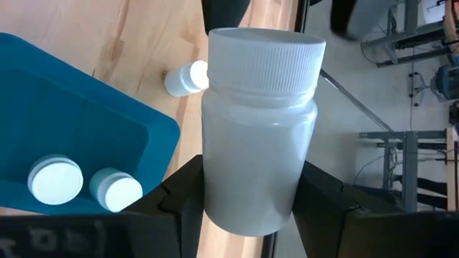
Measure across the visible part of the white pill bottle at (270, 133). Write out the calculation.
Actual size ≈ 3.2 cm
Edge pixels: (202, 126), (309, 138)
Size in the image = √((309 − 202)² + (138 − 126)²) = 108 px
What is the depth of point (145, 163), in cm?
30.5
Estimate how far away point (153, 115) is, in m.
0.286
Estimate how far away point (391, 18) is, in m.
3.024
